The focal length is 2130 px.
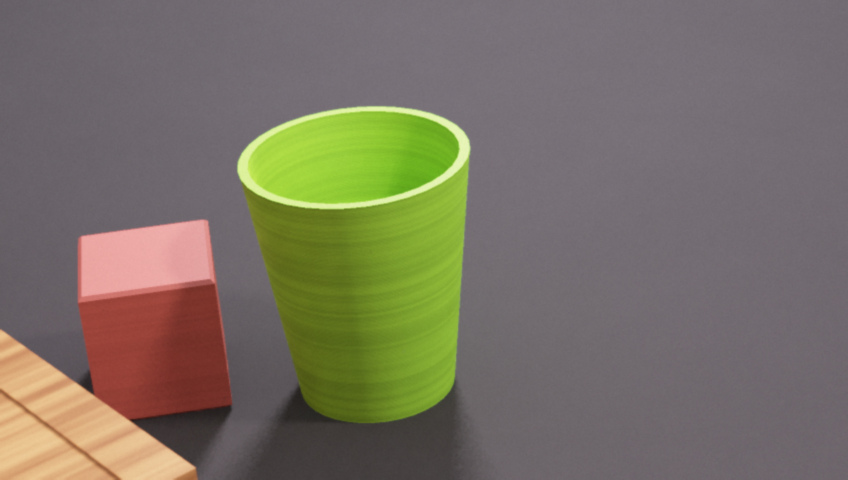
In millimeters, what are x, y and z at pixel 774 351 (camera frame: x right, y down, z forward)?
(114, 36, 692)

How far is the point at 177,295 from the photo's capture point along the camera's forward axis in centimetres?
66.7

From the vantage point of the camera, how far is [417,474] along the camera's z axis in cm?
64.6

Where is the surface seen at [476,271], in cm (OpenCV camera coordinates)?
(1.9, 1.1, 75.6)

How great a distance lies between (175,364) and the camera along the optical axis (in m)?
0.678

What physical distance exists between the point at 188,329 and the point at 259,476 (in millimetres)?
54

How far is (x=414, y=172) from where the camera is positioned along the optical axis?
2.258 feet

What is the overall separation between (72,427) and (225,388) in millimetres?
316

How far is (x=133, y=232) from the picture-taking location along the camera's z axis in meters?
0.701

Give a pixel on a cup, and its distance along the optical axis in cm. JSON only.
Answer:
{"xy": [364, 258], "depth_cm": 63.7}

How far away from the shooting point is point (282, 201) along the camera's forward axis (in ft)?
2.079

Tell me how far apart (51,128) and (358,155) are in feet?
0.812

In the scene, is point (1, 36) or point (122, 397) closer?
point (122, 397)

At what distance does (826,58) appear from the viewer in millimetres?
896

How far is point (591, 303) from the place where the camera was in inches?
28.72

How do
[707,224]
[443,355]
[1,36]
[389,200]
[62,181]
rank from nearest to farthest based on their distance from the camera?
[389,200]
[443,355]
[707,224]
[62,181]
[1,36]

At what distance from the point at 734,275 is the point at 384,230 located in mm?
160

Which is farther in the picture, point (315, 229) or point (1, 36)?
point (1, 36)
